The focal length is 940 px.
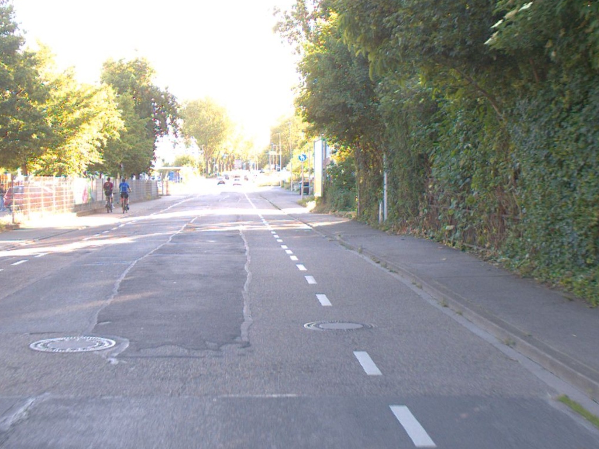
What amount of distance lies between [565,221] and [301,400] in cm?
698

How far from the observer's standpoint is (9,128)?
2933 centimetres

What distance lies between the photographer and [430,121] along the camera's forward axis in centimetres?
2229

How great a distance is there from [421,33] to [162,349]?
21.4ft

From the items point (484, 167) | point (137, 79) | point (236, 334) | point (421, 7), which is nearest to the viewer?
point (236, 334)

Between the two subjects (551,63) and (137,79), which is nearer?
(551,63)

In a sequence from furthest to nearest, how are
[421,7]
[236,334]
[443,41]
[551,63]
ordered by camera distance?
[551,63]
[443,41]
[421,7]
[236,334]

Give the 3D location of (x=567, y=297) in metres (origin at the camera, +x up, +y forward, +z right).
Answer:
(-0.79, 10.96, 3.06)

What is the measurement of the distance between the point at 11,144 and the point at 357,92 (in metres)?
11.2

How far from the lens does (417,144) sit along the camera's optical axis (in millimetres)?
22884

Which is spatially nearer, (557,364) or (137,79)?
(557,364)

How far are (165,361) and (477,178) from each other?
11.2 metres

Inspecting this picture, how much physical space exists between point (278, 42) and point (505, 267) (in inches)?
1419

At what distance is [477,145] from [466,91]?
281 centimetres

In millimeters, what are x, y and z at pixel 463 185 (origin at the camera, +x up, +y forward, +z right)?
(758, 19434, 3358)

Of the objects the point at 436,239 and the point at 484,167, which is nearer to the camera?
the point at 484,167

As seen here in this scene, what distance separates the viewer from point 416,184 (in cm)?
2328

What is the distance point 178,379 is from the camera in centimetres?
713

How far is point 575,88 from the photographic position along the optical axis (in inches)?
457

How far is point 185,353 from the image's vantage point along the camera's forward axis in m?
8.06

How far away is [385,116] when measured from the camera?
81.9ft

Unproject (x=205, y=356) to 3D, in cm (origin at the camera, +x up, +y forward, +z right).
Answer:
(-106, 794, -79)

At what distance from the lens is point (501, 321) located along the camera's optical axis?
9.65m
